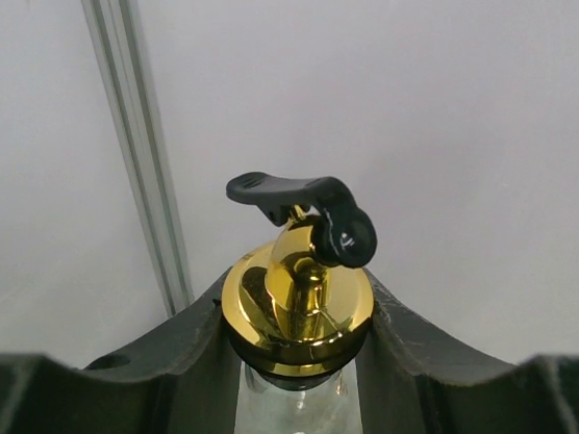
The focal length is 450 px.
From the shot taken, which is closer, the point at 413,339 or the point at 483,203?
the point at 413,339

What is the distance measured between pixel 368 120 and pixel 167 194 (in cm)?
25.2

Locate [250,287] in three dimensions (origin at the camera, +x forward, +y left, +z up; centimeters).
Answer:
(11.0, 0.9, -1.7)

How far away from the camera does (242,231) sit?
0.489m

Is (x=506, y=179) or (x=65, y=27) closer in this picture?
(x=506, y=179)

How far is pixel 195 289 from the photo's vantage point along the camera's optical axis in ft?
2.013

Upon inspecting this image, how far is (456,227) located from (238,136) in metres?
0.204

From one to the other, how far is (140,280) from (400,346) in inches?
19.98

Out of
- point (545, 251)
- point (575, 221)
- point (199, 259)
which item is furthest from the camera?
point (199, 259)

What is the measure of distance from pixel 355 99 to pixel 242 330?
10.25 inches

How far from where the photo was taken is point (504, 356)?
42.6 centimetres

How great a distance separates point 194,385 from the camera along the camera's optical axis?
73 millimetres

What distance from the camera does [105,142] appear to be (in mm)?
424

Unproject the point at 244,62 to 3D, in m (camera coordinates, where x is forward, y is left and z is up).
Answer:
(0.354, 0.035, 0.121)

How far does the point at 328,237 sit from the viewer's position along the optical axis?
0.302 feet

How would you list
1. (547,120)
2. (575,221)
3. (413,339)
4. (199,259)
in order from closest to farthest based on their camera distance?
(413,339), (547,120), (575,221), (199,259)

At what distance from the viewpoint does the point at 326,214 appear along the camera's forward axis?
0.090 metres

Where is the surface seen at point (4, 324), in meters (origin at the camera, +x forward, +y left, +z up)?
(0.384, 0.241, -0.091)

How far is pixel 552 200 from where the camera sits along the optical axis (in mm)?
310

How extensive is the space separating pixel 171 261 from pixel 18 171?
235mm

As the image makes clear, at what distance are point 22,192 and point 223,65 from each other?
0.188 m

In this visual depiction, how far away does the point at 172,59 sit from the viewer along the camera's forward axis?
0.385m

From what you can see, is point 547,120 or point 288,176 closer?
point 547,120
